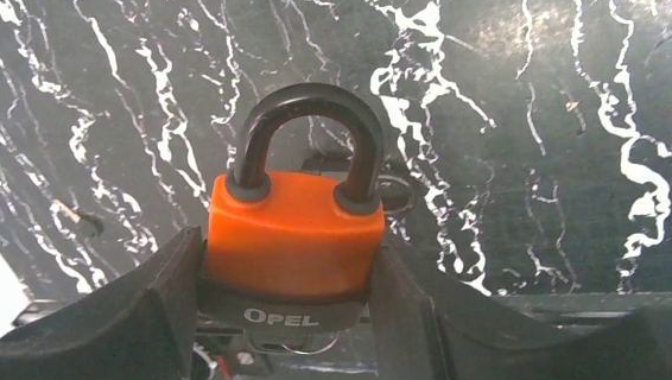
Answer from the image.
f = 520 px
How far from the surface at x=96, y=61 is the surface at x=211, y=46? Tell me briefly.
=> Estimated: 0.119m.
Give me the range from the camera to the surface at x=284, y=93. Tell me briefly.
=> Around 0.108m.
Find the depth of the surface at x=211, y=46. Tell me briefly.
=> 0.390m.
